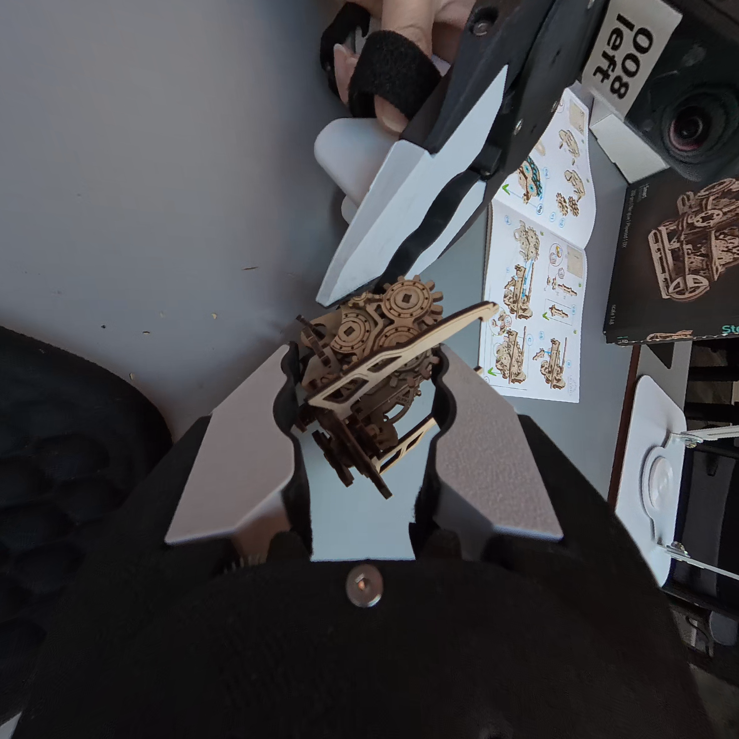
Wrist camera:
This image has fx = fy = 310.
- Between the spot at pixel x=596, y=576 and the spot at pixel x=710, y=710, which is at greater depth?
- the spot at pixel x=710, y=710
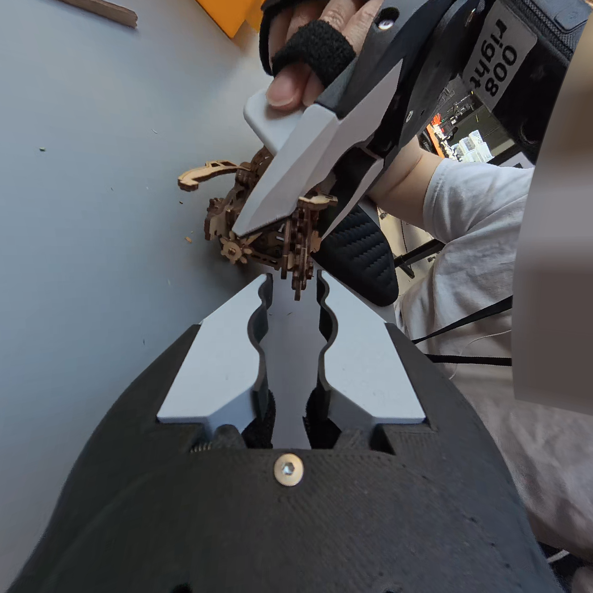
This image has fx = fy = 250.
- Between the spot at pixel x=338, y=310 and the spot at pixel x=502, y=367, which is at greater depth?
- the spot at pixel x=502, y=367
